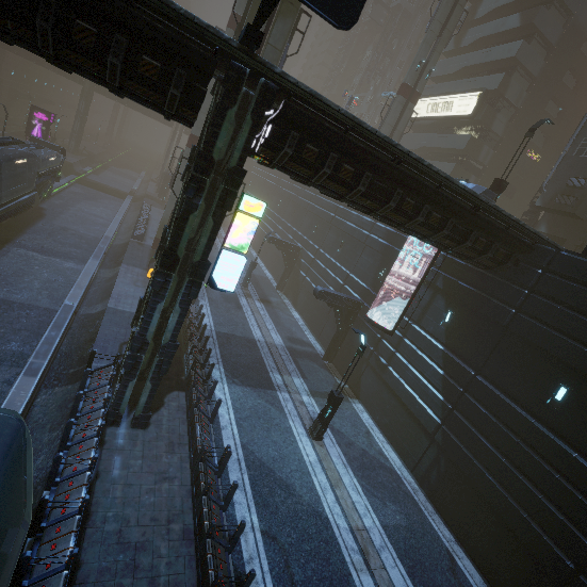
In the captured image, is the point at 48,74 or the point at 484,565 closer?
the point at 484,565

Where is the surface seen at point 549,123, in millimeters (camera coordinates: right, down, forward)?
(14430, -9648, 18914)

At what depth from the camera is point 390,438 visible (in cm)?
1838

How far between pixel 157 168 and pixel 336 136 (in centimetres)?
8059

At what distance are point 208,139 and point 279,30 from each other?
11.6m

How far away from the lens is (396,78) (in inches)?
2186

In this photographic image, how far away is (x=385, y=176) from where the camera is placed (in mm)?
10788

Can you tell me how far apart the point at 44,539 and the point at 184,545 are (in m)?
3.39

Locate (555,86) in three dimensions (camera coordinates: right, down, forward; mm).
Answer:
(26868, -21239, 34229)

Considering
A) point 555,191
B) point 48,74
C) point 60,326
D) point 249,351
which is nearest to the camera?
point 60,326

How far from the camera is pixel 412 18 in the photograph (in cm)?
5324

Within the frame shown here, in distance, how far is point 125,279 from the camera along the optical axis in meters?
22.3

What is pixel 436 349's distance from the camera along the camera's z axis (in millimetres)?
17035

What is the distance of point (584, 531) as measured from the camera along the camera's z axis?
10.8m

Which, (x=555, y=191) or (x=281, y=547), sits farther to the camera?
(x=555, y=191)

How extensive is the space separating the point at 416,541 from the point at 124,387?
1212 centimetres

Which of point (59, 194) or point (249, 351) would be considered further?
point (59, 194)

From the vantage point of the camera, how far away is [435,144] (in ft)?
123

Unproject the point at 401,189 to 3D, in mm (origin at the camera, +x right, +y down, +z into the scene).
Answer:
(3635, -3546, 11412)

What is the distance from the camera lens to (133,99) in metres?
8.80

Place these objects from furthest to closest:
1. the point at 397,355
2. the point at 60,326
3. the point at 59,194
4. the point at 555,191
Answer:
the point at 59,194 → the point at 555,191 → the point at 397,355 → the point at 60,326

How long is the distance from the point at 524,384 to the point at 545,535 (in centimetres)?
490

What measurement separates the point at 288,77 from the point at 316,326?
69.8 feet
